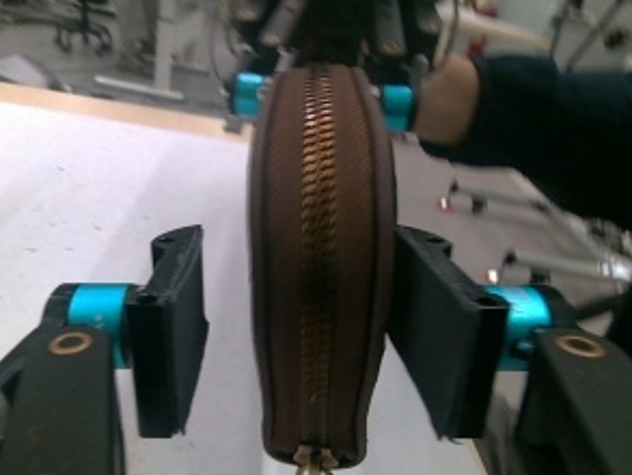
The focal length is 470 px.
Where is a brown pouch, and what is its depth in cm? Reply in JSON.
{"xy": [322, 210], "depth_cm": 8.6}
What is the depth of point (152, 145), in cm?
41.4
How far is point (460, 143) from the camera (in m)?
0.323
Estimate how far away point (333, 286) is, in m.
0.089
